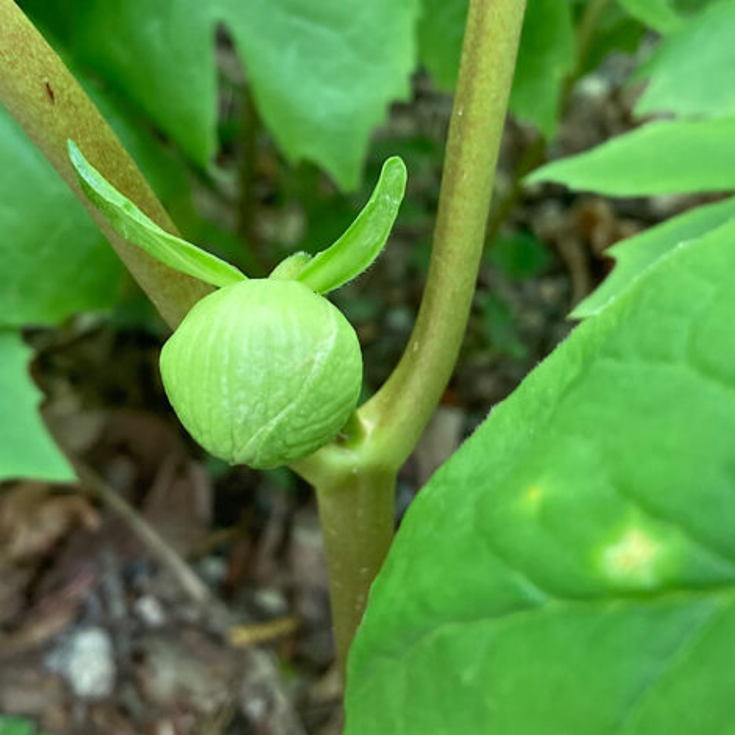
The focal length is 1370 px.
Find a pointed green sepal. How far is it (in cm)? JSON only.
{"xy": [149, 229], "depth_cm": 10.5}
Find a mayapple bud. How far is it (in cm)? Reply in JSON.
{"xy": [260, 334], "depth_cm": 10.3}
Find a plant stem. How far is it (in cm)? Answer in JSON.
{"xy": [607, 2], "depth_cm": 21.5}
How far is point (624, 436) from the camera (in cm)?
9.4
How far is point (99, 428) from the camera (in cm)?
23.8
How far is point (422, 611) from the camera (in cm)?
10.1
